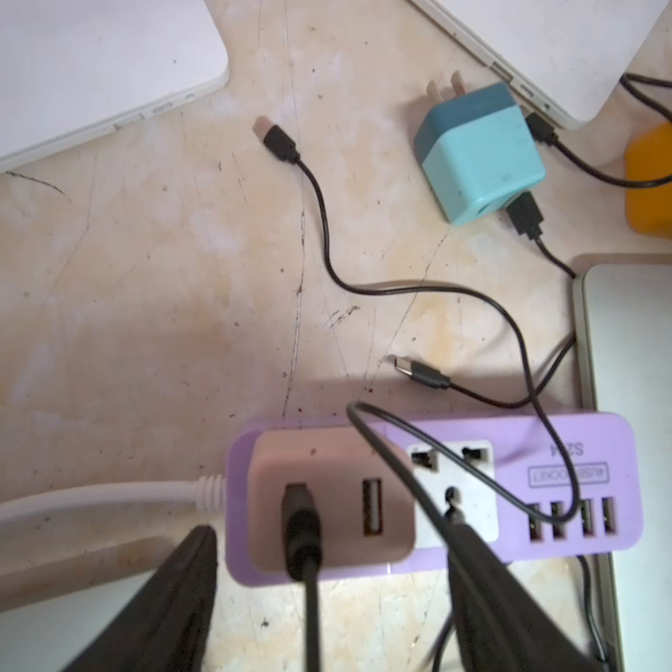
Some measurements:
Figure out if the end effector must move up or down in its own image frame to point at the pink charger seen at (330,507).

up

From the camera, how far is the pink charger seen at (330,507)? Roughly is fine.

about 9 centimeters

